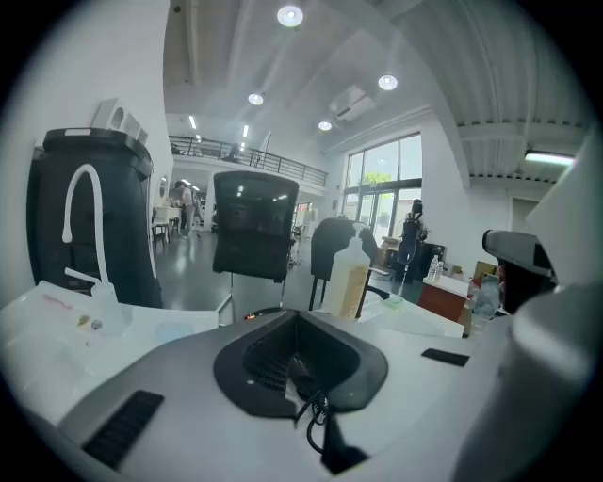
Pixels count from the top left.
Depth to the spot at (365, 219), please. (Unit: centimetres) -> 541.2 centimetres from the camera.
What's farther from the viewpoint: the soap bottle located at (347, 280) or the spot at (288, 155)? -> That's the spot at (288, 155).
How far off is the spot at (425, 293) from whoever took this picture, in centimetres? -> Roughly 95.8 centimetres.
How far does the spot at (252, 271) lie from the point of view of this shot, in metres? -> About 0.840 metres.
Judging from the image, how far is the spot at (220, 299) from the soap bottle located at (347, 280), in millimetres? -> 1245 millimetres
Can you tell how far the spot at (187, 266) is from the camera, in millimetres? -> 1655 millimetres from the camera.
